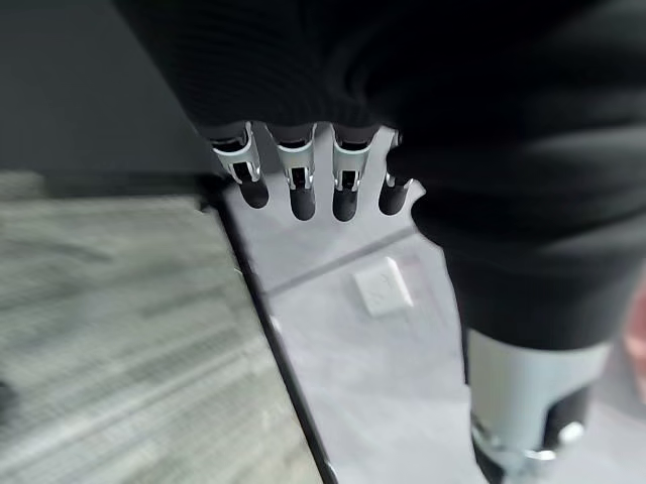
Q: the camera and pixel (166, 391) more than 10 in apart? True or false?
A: true
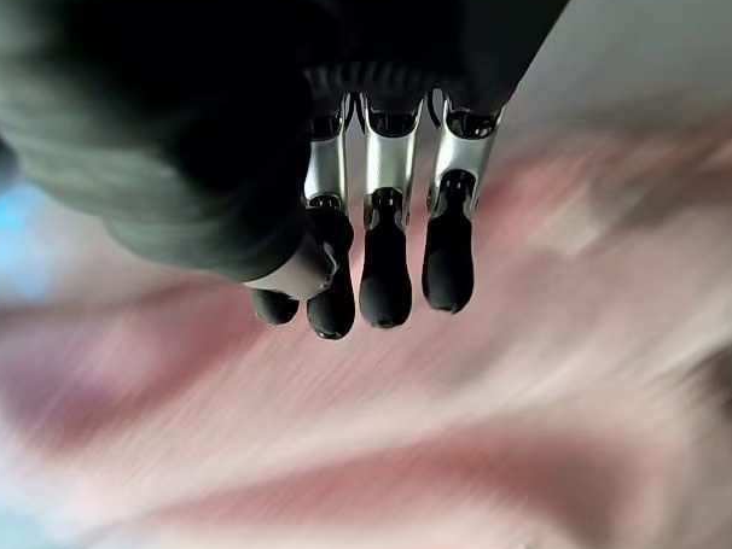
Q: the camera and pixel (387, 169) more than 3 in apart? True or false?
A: true
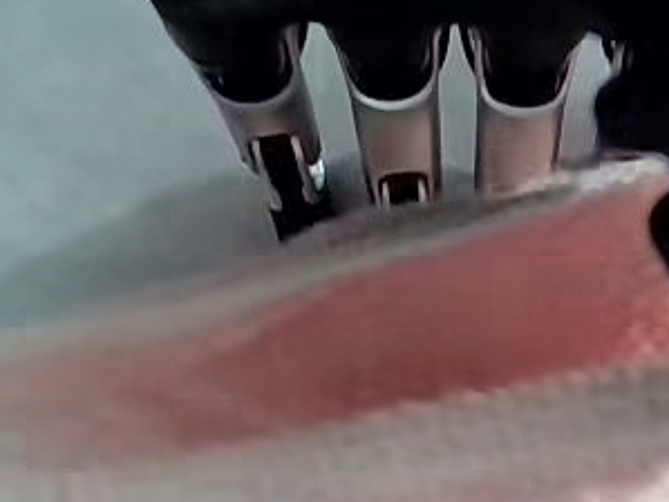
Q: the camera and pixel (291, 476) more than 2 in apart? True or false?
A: true
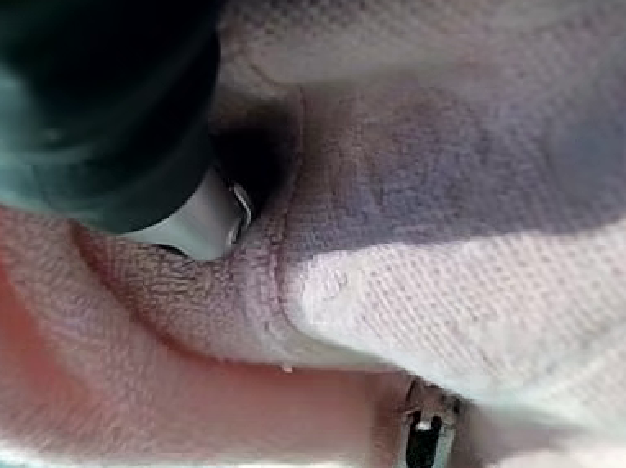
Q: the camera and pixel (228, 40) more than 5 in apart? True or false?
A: false
